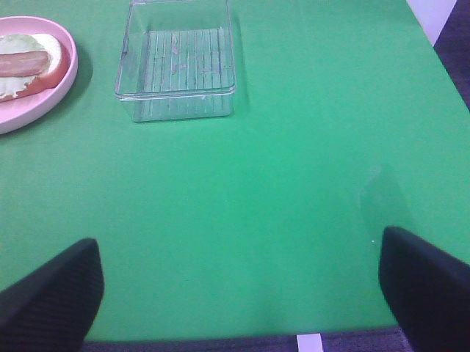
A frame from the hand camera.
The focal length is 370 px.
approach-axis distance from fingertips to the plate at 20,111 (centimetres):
33.5
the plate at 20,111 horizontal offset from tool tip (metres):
0.247 left
